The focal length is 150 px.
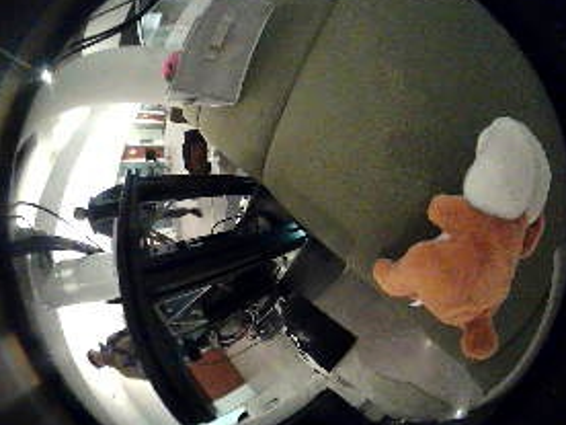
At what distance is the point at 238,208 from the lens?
1.915 feet

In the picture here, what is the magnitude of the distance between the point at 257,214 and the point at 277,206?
10.6 centimetres

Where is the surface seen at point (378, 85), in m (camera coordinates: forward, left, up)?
(0.132, -0.114, 0.157)

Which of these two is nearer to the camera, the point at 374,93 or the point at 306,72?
the point at 374,93

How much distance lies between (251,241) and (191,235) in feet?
9.76

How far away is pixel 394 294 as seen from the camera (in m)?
0.11

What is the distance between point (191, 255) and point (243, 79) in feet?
1.33

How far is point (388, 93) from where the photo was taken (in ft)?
0.41

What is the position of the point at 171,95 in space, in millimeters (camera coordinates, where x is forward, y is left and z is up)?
(265, 277, 286)

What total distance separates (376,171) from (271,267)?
42.1 centimetres

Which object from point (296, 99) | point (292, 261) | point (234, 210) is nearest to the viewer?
point (296, 99)

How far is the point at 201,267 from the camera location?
188 millimetres

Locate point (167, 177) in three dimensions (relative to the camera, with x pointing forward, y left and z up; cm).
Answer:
(31.7, 28.0, 8.4)

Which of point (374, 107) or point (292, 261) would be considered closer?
point (374, 107)

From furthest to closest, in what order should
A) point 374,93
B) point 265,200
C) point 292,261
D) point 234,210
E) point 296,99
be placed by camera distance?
1. point 234,210
2. point 265,200
3. point 292,261
4. point 296,99
5. point 374,93

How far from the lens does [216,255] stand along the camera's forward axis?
21.1 cm

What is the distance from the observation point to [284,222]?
43.9cm

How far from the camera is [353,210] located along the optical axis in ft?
0.61

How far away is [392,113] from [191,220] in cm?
297.8

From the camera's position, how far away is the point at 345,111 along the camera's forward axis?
0.17 meters

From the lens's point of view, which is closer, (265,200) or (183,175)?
(183,175)

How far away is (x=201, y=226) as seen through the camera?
210.3cm

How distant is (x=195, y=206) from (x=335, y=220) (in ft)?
8.04
